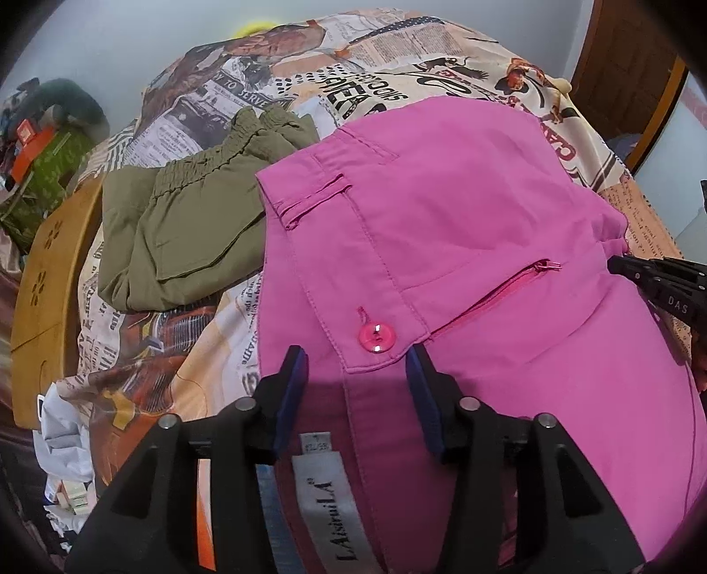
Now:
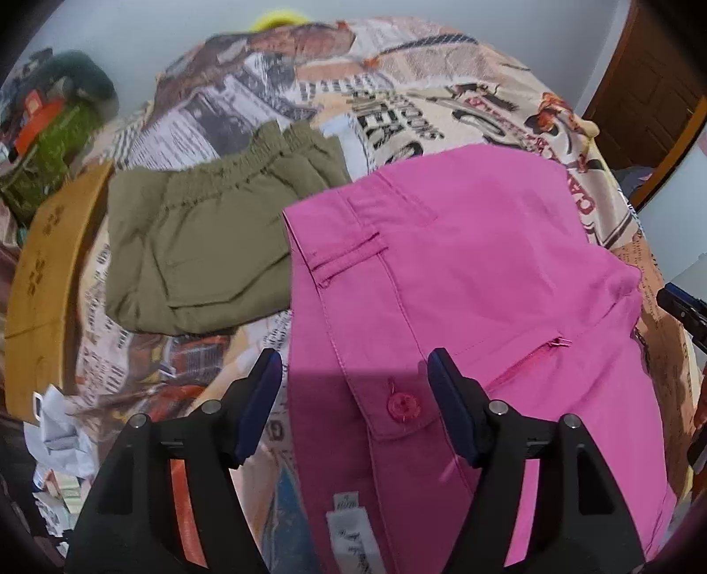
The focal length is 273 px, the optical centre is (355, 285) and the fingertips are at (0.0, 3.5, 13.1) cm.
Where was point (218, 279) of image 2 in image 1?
[201, 248]
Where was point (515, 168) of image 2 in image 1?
[478, 112]
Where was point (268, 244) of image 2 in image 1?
[246, 208]
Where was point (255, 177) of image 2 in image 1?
[234, 157]
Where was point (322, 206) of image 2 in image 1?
[291, 164]
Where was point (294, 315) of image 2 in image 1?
[266, 262]
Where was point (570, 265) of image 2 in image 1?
[549, 196]
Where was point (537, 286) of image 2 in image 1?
[514, 213]
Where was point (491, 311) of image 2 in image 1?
[465, 234]
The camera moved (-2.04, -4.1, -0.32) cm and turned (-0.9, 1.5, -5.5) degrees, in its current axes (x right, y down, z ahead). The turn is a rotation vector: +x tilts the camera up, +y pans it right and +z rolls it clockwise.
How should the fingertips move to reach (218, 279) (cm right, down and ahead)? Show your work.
Match in image 1: (201, 248)
Lens distortion: too large to triangulate
Depth ≈ 19.8 cm
Right of the camera ≈ -10.9 cm
Down from the camera ≈ -0.5 cm
From the fingertips = (right, down, depth) - fingertips = (-10.9, -0.5, 19.8) - (0.0, 3.5, 13.1) = (-10.9, -4.0, 6.7) cm
Between the fingers? no
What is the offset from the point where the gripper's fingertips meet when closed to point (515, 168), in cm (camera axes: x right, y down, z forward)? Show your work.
Match in image 1: (478, 112)
Lens distortion: too large to triangulate
Depth ≈ 19.0 cm
Right of the camera ≈ 13.9 cm
Down from the camera ≈ -10.1 cm
From the fingertips = (right, down, depth) - fingertips = (13.9, -10.1, 19.0) - (0.0, 3.5, 13.1) = (13.9, -13.6, 5.9) cm
Between the fingers? no
